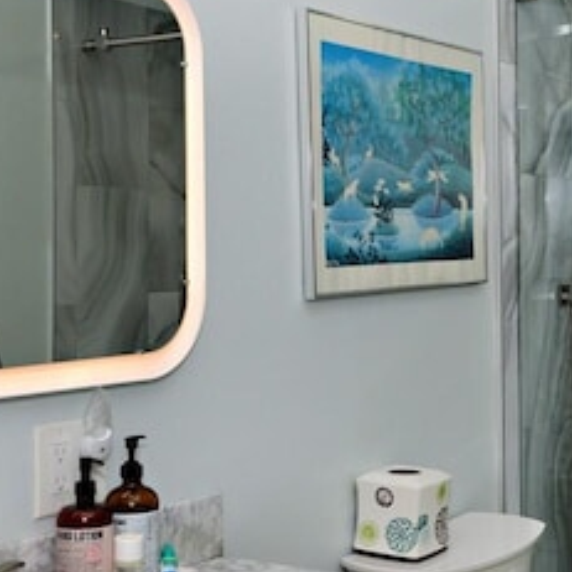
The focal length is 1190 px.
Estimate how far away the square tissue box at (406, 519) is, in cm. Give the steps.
Opposite edges: (354, 513), (450, 513)
Real size ≈ 18.8 cm
Size in pixels = 450 - 354 = 96 px
Distance = focal length * real size / size in pixels = 1190 * 18.8 / 96 = 233.0 cm
